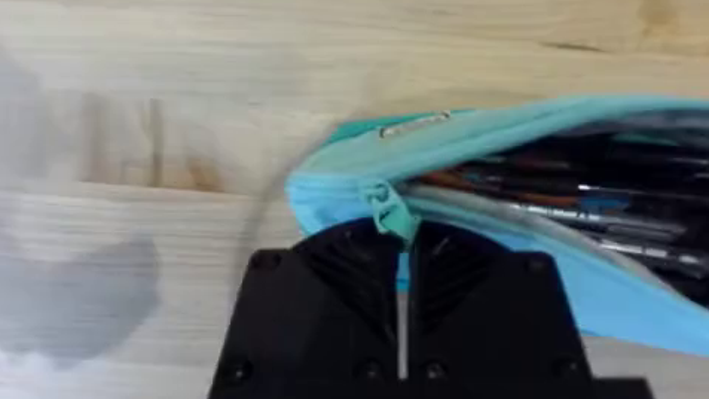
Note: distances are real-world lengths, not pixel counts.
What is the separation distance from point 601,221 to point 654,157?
37mm

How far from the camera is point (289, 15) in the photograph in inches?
11.01

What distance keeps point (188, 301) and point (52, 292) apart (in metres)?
0.070

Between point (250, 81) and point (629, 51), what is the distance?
0.196m

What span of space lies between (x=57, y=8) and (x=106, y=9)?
0.083 ft

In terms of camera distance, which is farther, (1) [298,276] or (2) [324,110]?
(2) [324,110]

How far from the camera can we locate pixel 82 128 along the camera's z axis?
290mm

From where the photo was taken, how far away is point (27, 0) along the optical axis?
290 millimetres

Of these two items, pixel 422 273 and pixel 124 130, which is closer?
pixel 422 273

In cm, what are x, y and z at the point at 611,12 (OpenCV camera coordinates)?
(13.2, -9.6, 26.7)

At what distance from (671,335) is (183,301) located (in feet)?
0.737

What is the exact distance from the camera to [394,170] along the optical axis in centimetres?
19.1

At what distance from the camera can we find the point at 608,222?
23.7cm

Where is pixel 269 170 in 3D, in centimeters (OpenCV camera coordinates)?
(-4.3, -1.5, 28.3)

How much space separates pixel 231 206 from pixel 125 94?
0.259 ft

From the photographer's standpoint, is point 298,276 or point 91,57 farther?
point 91,57

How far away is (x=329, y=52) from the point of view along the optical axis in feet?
0.914

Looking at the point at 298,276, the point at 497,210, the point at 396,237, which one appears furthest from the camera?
the point at 497,210

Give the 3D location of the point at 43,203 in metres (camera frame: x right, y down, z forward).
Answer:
(-0.159, 0.002, 0.293)

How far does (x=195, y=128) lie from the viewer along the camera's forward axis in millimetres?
285

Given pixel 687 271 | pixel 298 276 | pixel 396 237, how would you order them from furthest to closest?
pixel 687 271 > pixel 396 237 > pixel 298 276

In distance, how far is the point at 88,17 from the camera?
0.944ft

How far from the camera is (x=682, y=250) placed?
9.23 inches
